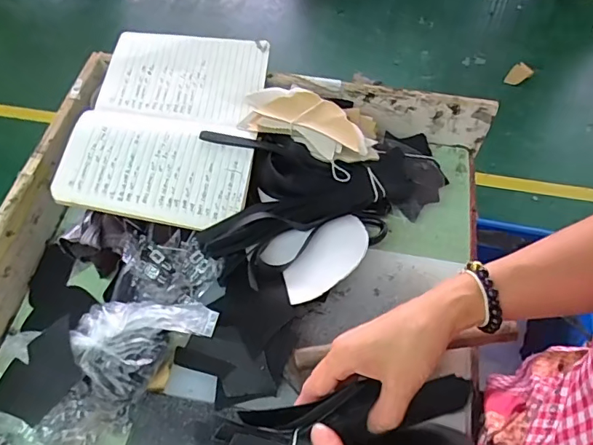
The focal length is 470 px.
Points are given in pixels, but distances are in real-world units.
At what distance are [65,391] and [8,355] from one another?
7.0 cm

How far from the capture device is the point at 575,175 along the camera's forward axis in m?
1.685

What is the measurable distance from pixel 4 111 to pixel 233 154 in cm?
166.2

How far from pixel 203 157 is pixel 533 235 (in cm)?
70.4

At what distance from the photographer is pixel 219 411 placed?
47.1 cm

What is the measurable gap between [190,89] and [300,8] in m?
1.686

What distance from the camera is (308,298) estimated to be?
504 millimetres

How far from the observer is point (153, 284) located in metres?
0.531

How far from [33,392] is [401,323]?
15.23 inches

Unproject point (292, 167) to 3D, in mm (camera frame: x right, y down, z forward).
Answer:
(-5, -69, 585)

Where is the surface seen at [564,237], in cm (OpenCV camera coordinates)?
(19.6, 1.1, 34.1)

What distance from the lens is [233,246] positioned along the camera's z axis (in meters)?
0.529

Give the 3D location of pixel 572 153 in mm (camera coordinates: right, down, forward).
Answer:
(1028, -257, 1730)

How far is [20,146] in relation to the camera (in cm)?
175.8

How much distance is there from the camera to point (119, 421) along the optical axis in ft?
1.584

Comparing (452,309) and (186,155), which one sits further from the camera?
(186,155)

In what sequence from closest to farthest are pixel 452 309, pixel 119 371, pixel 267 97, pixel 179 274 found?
pixel 452 309 → pixel 119 371 → pixel 179 274 → pixel 267 97

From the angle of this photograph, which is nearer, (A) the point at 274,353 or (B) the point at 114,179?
(A) the point at 274,353

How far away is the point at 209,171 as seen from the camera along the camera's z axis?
0.559 meters

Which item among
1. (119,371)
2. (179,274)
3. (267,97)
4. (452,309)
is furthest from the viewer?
(267,97)

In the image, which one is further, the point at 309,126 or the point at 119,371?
the point at 309,126

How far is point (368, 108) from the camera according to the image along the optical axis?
636 mm

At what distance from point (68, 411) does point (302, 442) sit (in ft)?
0.910
